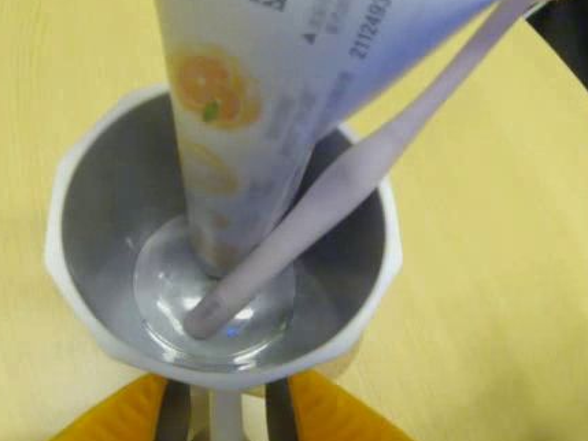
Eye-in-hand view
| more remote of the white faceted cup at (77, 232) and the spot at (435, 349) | spot at (435, 349) |
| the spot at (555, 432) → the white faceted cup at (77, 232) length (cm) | 36 |
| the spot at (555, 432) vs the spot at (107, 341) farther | spot at (555, 432) |
